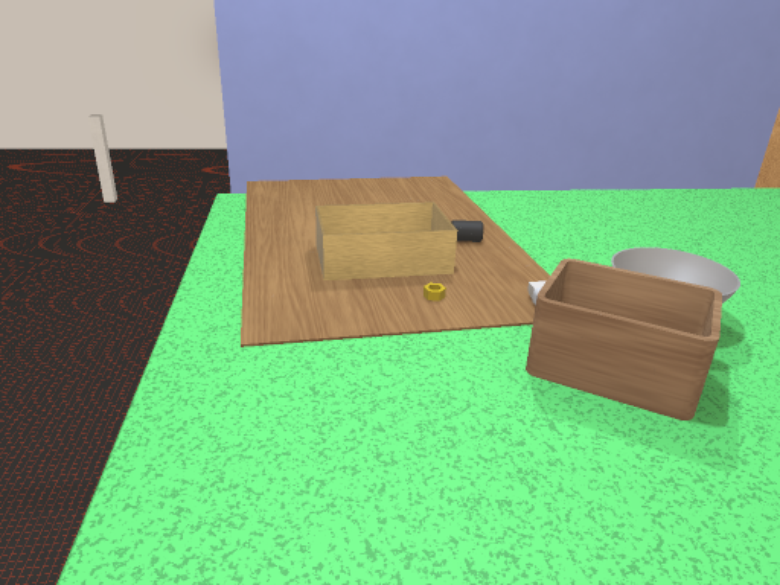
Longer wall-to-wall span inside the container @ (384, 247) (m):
0.135
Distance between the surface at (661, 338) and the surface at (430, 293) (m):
0.226
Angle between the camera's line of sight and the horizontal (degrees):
27
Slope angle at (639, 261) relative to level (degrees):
62
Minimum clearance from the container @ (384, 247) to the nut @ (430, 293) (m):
0.039
